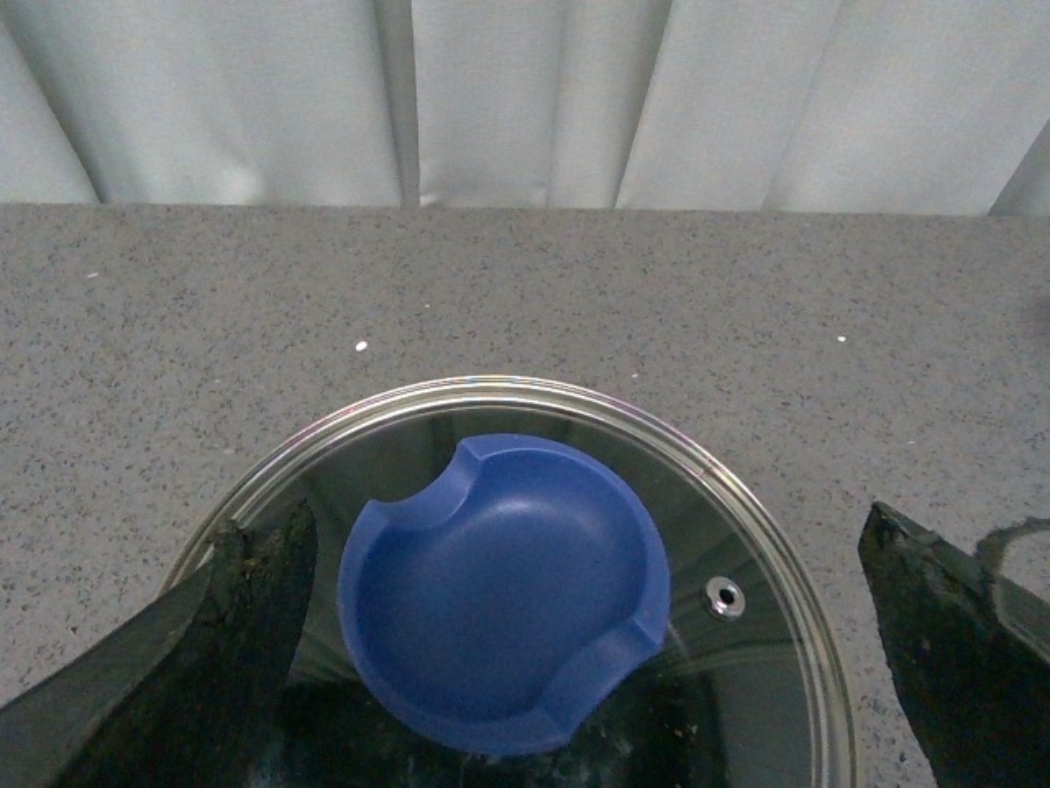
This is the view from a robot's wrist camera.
Does a 1 in opening suffice to grasp the blue plate across its width? True or false?
False.

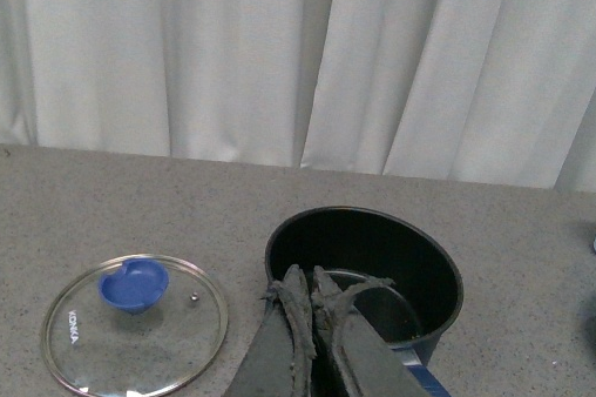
Does a 3 in opening suffice to grasp the lid at pixel column 114, row 356 across its width? True or false?
False.

